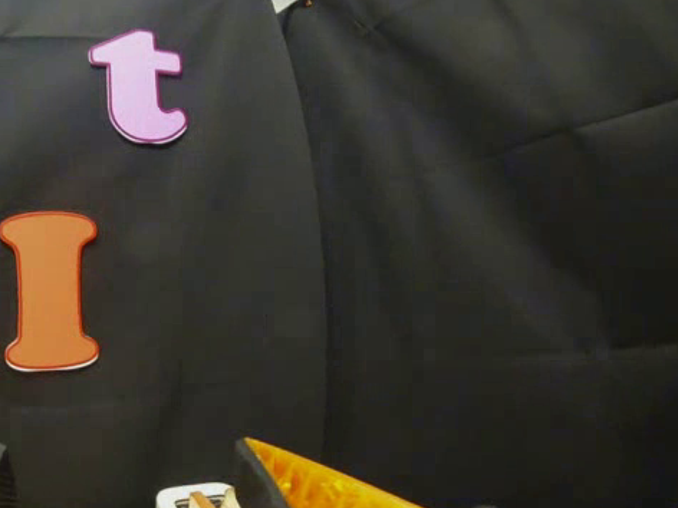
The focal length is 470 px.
Prompt: Check whether the distance from the camera to pixel x=168, y=286 exceeds 60 inches. (Y/N)
Response: N

Prompt: Compute the depth of pixel x=226, y=190 in camera coordinates. Use inches.
Response: 33.7 inches

Prompt: Is it the case that pixel x=168, y=119 is closer to the camera than pixel x=309, y=246? (Y/N)
Response: Y

Prompt: Measure pixel x=226, y=190 to pixel x=309, y=246, straight line. Use inches.
Response: 8.5 inches

Prompt: Give the depth of pixel x=254, y=185 relative to the camera. Use inches.
Response: 35.1 inches

